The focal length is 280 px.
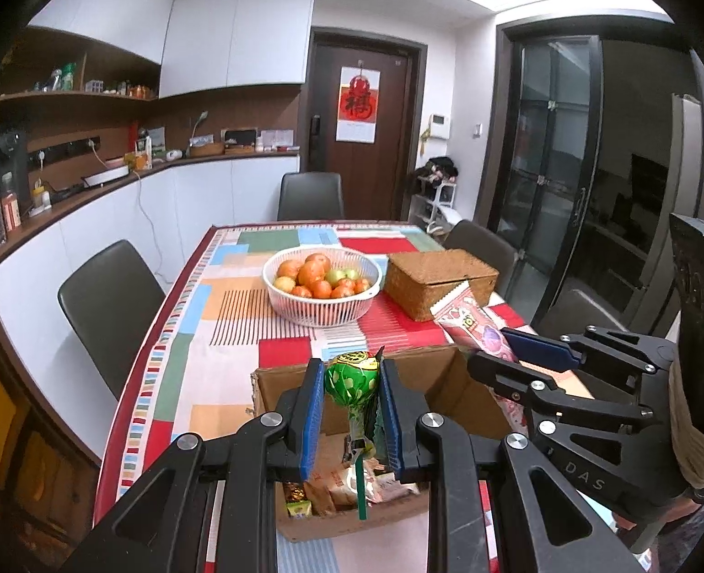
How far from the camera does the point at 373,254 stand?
88.9cm

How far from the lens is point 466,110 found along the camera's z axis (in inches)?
70.53

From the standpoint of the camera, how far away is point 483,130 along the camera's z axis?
164.9 cm

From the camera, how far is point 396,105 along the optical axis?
2069 millimetres

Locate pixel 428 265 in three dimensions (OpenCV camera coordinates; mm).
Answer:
(175, -48, 628)

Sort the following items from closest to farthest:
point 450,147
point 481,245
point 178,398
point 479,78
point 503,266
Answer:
point 178,398
point 503,266
point 481,245
point 479,78
point 450,147

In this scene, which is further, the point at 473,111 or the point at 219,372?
the point at 473,111

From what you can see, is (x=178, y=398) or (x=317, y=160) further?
(x=317, y=160)

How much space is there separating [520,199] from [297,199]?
1.43 meters

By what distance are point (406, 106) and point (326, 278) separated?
2191 millimetres

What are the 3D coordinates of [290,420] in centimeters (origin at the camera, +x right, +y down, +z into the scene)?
(-1.9, 4.1, 7.8)

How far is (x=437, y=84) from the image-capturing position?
73.30 inches

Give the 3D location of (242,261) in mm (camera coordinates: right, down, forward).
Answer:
(-321, -74, 785)

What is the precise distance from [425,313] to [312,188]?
127.6 centimetres

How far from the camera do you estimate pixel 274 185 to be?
1.77 meters

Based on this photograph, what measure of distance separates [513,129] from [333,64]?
4.880 ft

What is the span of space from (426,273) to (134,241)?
133.6 centimetres

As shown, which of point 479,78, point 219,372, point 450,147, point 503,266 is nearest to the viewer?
point 219,372

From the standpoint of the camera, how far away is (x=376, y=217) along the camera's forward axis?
8.463 ft

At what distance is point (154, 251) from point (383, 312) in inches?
55.18

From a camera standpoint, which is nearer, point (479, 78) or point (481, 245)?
point (481, 245)

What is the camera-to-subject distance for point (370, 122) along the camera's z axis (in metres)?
2.11

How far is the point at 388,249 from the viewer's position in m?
0.94
